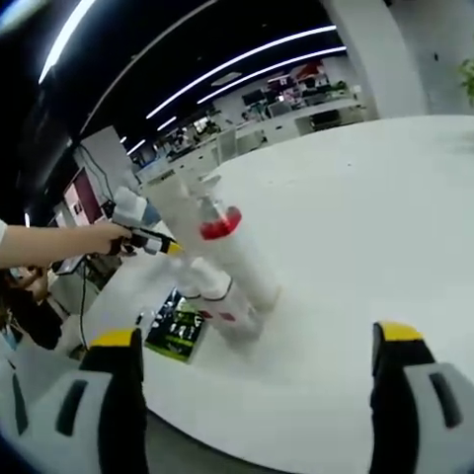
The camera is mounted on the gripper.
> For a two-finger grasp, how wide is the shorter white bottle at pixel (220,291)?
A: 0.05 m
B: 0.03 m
B
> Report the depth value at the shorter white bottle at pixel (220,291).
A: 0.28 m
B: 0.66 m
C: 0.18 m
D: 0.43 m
C
